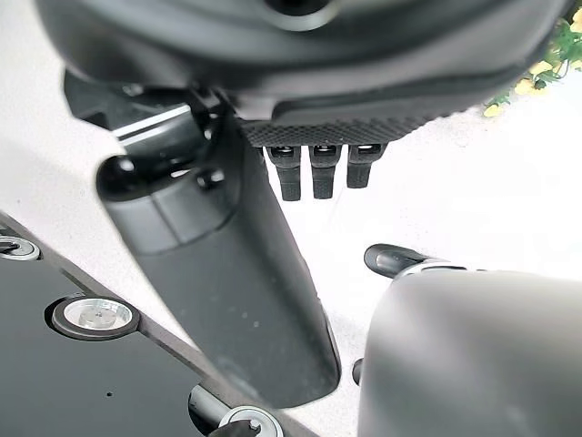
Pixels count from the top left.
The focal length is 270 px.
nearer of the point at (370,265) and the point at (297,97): The point at (297,97)
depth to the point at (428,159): 544 mm
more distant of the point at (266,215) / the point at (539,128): The point at (539,128)
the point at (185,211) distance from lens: 56 mm
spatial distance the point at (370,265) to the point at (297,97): 546 mm
